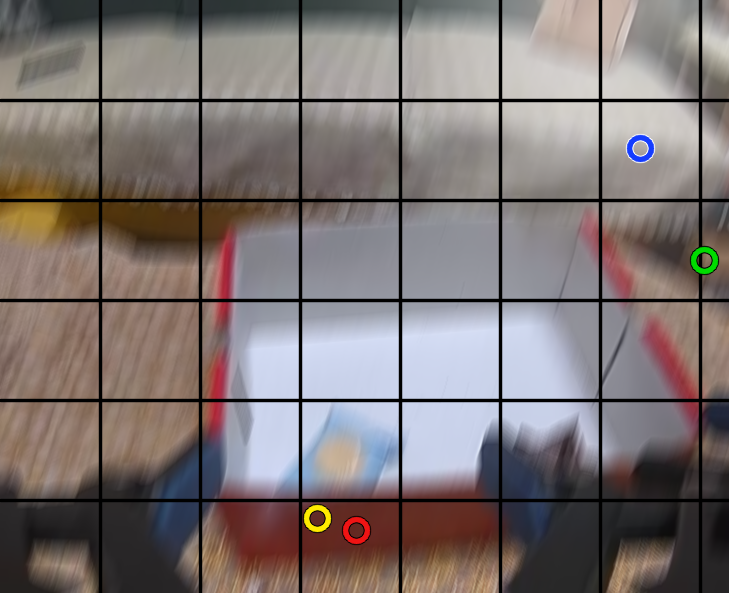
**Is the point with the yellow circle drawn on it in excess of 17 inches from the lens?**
Nope

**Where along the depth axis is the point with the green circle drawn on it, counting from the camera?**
35.4 inches

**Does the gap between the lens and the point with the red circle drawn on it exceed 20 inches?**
Nope

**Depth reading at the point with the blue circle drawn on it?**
36.6 inches

